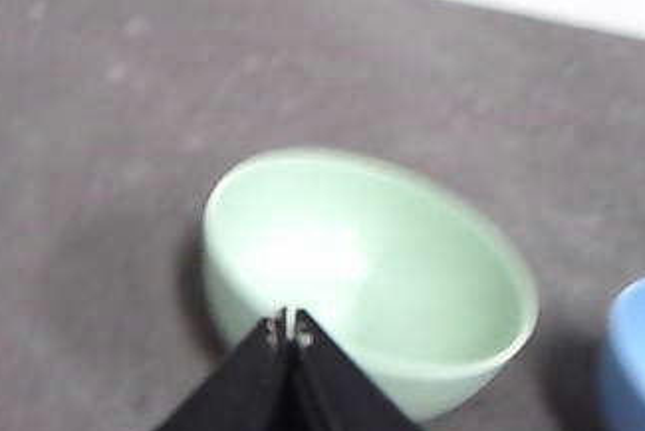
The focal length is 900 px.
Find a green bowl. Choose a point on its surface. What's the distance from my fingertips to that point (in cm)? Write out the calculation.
Where the fingertips would meet: at (285, 340), depth ~ 13.3 cm
Green bowl: at (344, 237), depth ~ 42.4 cm
Ahead = object depth - fingertip depth = 42.4 - 13.3 = 29.1 cm
Right of the fingertips ~ 2.7 cm
Down from the fingertips ~ 1.0 cm
Total distance = sqrt(ahead**2 + right**2 + down**2) = sqrt(29.1**2 + 2.7**2 + 1.0**2) = 29.2 cm
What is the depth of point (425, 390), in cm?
32.0
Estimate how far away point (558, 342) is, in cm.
45.6
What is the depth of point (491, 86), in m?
0.732
